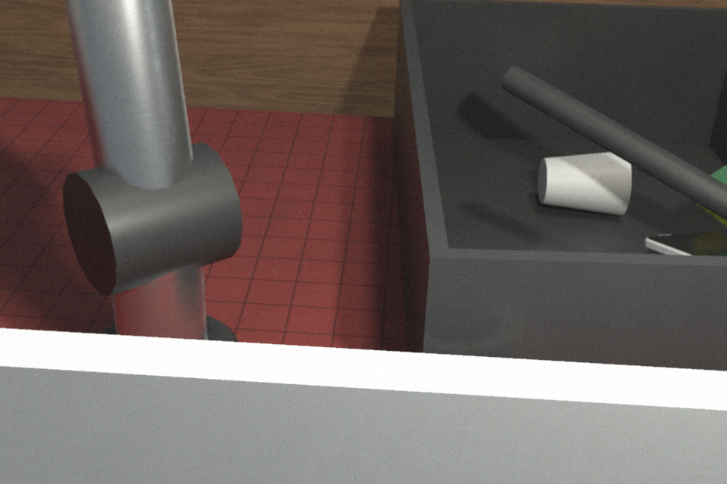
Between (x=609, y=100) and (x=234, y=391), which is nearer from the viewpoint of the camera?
(x=234, y=391)

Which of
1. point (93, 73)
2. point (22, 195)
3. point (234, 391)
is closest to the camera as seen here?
point (234, 391)

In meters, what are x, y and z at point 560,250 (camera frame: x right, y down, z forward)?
(0.193, 0.009, 0.956)

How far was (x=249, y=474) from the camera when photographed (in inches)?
12.70

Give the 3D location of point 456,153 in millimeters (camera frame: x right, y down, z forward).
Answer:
(109, -104, 1153)

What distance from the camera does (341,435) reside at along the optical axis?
31.2 cm

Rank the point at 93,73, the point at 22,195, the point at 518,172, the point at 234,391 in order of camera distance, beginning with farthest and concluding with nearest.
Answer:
the point at 518,172 > the point at 22,195 > the point at 93,73 > the point at 234,391

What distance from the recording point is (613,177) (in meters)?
0.98

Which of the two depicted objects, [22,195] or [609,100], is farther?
[609,100]

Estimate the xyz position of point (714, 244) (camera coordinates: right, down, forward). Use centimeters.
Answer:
(28.5, 0.2, 79.4)

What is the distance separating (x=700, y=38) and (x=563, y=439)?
36.94 inches

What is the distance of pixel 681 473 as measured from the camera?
1.023ft

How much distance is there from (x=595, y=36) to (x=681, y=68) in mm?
112

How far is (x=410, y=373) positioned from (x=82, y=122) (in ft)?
3.23

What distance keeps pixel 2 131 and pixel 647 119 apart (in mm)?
777

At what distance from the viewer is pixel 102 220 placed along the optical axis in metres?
0.63

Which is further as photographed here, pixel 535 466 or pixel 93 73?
pixel 93 73

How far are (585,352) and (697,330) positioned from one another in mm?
72

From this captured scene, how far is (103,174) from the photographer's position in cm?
64.5

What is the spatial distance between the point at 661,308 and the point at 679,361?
45 mm

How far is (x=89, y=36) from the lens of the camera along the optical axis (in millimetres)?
611

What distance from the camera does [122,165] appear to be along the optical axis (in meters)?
0.64

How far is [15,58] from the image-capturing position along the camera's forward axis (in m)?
1.36
